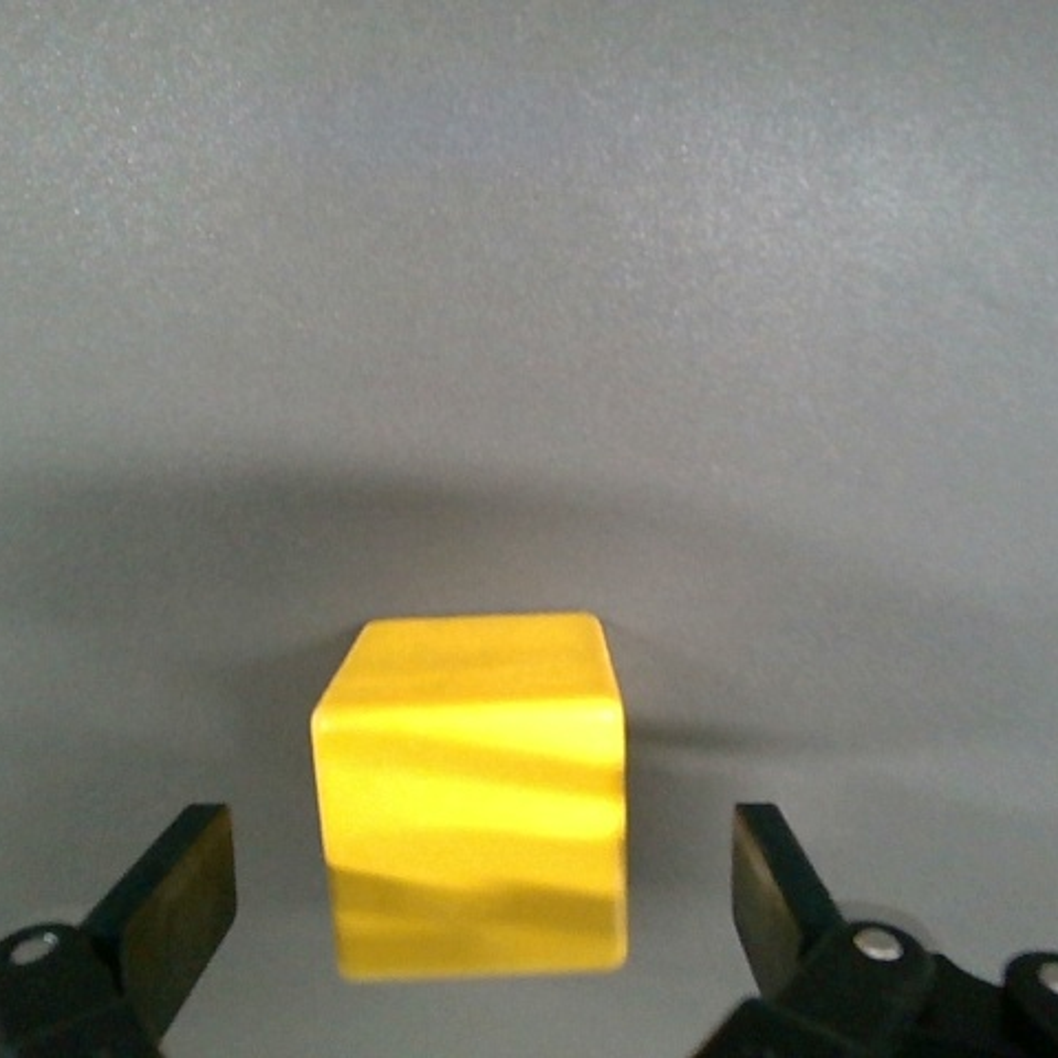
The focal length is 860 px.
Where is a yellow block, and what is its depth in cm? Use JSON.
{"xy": [463, 732], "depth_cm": 13.3}
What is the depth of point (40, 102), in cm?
16.5
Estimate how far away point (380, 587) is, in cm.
18.3
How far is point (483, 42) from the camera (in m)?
0.164
